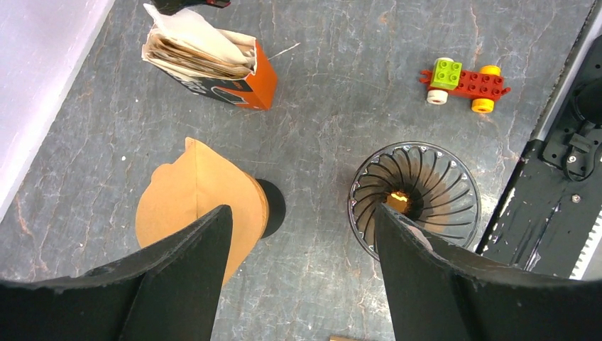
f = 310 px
[request] Measure the point at 213,184 to the point at 87,239, straight line. Report lengths in cm.
[reply] Best guess: 36.8 cm.
[request] For this photo, is the point at 253,96 or the point at 158,232 closer to the camera?
[reply] Closer: the point at 158,232
[request] Can you tell how far the point at 160,43 is from the camera, in cm?
[reply] It's roughly 37.0 cm from the lens.
[request] Depth of the point at 160,262 from the viewer, in cm?
[reply] The camera is 7.9 cm from the point at 160,262.
[request] Tell me which of the point at 213,184 and the point at 87,239 sits nearer to the lens.
[reply] Closer: the point at 213,184
[request] Give me the range from the camera to the point at 496,92. Report lengths in cm.
[reply] Roughly 41.9 cm from the viewpoint.
[request] So how far is the point at 160,262 from the point at 158,232, in cm?
[reply] My estimate is 18.0 cm.
[request] Work out how far the point at 496,92 is from the point at 253,96. Report lengths in cm.
[reply] About 33.3 cm.
